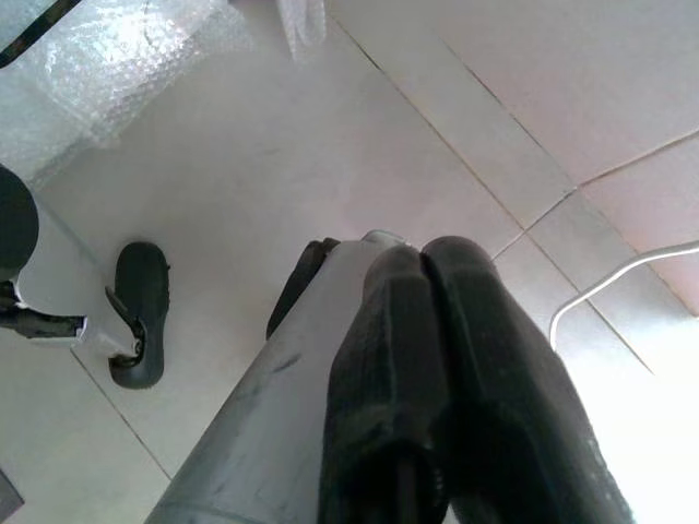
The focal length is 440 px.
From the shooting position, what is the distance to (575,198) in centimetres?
58.8

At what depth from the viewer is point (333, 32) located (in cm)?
59.0

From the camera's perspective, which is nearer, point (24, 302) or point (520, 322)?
point (520, 322)

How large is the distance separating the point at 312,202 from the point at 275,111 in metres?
0.132

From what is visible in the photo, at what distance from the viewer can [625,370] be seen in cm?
58.1

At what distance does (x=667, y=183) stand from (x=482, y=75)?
0.837 ft

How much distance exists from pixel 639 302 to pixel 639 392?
117 millimetres

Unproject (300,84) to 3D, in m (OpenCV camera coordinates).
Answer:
(-0.065, -0.232, 0.589)

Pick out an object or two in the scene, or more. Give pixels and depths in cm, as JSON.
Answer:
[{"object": "black wheel", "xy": [141, 318], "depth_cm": 55.1}]

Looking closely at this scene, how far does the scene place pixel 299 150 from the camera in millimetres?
586

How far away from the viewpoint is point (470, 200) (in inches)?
22.80

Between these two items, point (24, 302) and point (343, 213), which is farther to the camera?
point (343, 213)

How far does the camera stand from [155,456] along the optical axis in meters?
0.586

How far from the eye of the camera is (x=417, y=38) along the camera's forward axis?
1.920 feet

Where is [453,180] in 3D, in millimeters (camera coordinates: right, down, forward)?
(137, -102, 580)

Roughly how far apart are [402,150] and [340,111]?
9.7cm

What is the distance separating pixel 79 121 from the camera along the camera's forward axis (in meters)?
0.457
